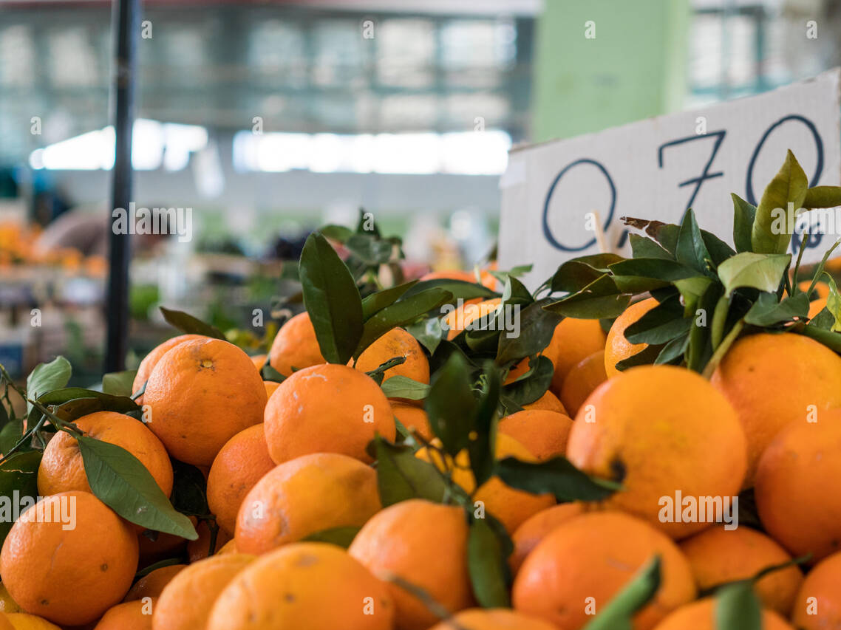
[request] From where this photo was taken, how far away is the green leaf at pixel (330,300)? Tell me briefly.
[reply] About 61.5 cm from the camera.
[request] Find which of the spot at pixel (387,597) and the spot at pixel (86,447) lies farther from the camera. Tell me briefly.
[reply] The spot at pixel (86,447), by depth.
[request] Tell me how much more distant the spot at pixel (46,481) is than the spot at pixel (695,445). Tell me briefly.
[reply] Around 16.0 cm, I think.
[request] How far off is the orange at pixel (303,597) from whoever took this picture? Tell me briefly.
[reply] Looks like 46.3 cm.
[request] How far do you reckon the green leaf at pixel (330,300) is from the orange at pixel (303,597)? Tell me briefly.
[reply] About 20.0 cm, straight-line.
